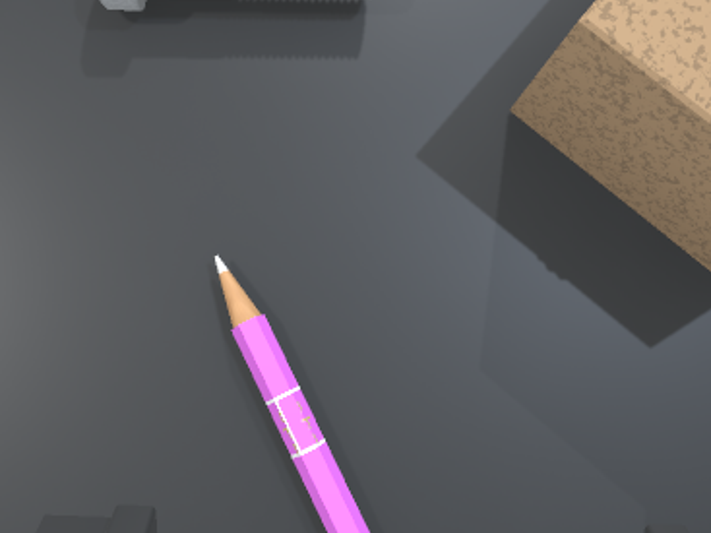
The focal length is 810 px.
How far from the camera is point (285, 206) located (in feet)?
0.56

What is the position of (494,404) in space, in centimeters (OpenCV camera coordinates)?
(2.9, 2.8, 16.9)

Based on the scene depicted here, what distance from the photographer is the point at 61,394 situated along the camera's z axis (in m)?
0.16

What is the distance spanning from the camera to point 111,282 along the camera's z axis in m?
0.17

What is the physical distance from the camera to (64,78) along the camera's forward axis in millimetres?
173

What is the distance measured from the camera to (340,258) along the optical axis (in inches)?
6.74

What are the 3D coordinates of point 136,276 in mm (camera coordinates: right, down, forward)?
(-46, 2, 167)

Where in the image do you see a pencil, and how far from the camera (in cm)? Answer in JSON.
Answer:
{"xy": [338, 508], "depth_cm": 15.7}

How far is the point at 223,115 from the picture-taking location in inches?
6.85

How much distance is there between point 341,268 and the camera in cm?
17.1

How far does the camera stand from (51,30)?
17.4cm
